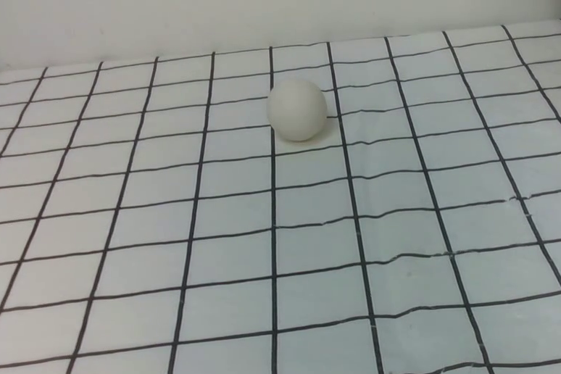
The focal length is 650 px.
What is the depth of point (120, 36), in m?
0.536
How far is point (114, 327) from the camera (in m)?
0.323
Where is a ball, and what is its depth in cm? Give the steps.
Pixel: (298, 109)
Edges: (297, 78), (297, 140)
Span in pixels = 140 - 78 = 62 px
Actual span ~ 4.0 cm
Depth = focal length * actual span / span in pixels = 650 * 4.0 / 62 = 41.9 cm
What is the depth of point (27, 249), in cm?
37.1
